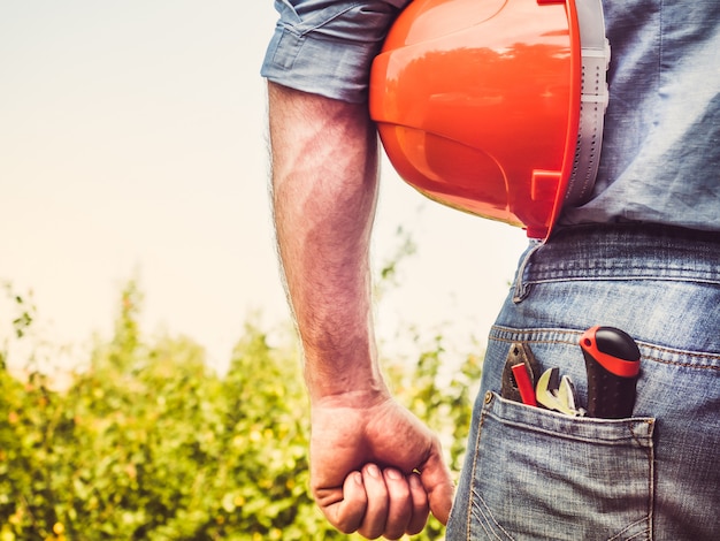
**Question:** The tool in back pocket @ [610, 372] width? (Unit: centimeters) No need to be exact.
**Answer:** 4cm

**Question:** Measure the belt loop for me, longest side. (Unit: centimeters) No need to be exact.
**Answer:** 6cm

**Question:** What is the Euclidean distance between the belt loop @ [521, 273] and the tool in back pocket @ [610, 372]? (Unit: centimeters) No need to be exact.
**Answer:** 15cm

